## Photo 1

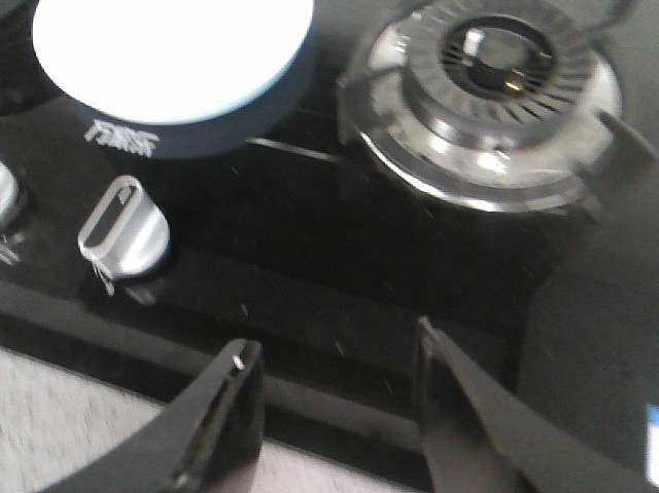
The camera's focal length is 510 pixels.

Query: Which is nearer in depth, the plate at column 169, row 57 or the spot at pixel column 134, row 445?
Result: the spot at pixel column 134, row 445
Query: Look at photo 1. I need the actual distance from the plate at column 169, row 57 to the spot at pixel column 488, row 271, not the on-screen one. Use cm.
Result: ~25.1 centimeters
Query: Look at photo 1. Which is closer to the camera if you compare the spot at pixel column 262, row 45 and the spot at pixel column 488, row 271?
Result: the spot at pixel column 488, row 271
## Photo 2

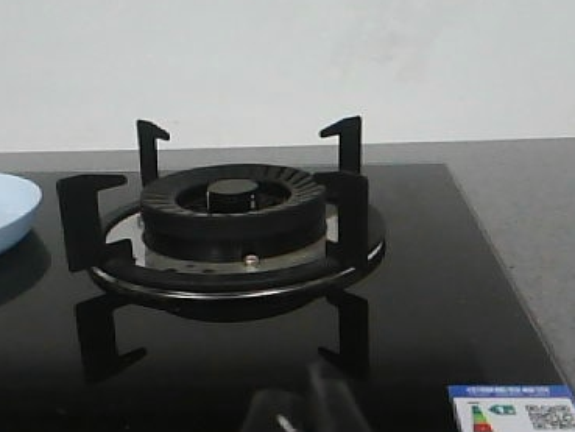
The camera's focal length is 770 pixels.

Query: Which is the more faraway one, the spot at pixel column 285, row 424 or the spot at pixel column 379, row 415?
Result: the spot at pixel column 379, row 415
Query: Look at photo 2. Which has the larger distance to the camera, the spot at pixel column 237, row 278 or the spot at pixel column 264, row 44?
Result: the spot at pixel column 264, row 44
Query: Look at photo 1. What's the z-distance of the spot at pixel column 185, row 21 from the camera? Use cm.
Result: ~36.3 centimeters
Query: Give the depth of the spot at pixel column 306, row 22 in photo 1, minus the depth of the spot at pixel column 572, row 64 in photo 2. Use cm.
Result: -36.7 centimeters
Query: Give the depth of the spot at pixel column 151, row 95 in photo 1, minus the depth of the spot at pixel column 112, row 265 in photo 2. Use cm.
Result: -8.0 centimeters
